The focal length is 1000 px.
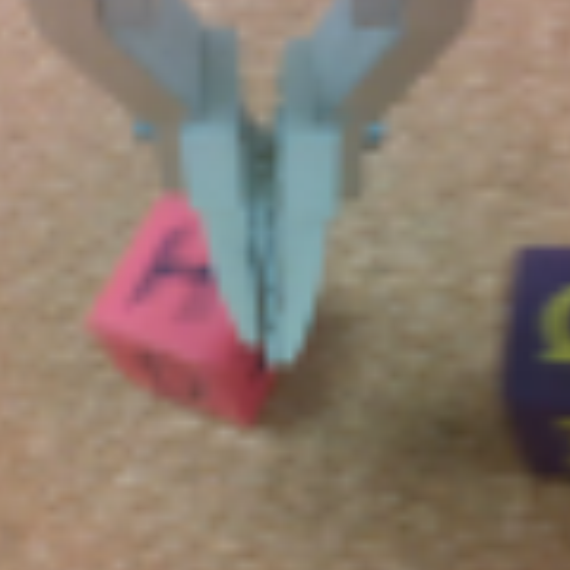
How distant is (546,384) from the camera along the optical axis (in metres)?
0.177

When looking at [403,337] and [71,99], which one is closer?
[403,337]

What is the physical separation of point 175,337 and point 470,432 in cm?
6.7

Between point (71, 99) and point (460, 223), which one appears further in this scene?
point (71, 99)

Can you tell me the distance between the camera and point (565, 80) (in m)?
0.262

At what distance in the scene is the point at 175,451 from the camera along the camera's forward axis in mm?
235

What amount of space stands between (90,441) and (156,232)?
5.7 centimetres

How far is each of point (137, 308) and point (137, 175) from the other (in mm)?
78

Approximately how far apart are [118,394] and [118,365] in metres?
0.018

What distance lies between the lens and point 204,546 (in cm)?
22.0

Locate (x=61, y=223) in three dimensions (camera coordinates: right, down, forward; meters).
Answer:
(-0.062, -0.017, 0.281)

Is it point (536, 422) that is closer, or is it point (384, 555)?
point (536, 422)

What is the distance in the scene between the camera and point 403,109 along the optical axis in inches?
10.74

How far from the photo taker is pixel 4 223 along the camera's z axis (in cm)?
28.7

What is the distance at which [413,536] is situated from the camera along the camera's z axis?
0.687ft

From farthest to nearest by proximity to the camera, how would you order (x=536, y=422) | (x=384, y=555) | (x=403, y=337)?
(x=403, y=337) > (x=384, y=555) > (x=536, y=422)

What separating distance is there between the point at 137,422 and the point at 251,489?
0.113 feet

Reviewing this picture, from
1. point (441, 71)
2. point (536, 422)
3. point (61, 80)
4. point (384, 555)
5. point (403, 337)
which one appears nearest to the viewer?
point (536, 422)

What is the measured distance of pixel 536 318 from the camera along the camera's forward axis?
0.601 feet

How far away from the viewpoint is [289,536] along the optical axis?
0.713 ft

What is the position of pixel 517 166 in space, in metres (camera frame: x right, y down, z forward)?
(0.059, -0.030, 0.252)

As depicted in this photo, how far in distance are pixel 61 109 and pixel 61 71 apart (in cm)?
1.7

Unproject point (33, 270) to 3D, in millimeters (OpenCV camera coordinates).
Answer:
(-69, -4, 275)
